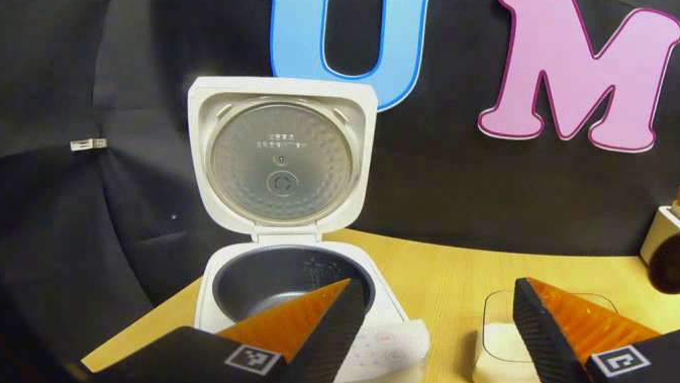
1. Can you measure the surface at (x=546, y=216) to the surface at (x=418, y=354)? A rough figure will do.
about 49 centimeters
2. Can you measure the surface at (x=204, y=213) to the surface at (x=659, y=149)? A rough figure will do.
about 110 centimeters
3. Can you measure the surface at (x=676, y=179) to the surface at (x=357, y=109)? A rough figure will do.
about 68 centimeters
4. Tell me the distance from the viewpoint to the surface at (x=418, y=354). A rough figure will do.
about 25 centimeters
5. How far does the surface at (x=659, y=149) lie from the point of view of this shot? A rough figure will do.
about 39 centimeters
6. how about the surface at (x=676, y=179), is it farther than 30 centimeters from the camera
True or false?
true
